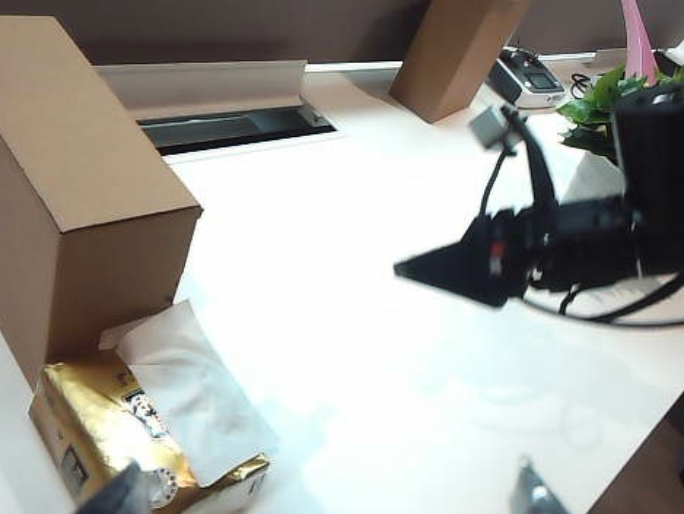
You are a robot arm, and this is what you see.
The green plant at (600, 120) is at a depth of 34.7 in.
Measured point to point, the green plant at (600, 120) and the tissue pack at (149, 443) are 28.3 in apart.
Judging by eye, the tissue pack at (149, 443) is 17.2 in from the camera.
Seen from the camera, of the spot at (241, 89) and the spot at (550, 408) the further one is the spot at (241, 89).
Relative to the camera, the spot at (35, 327) sits at a depth of 18.2 in.
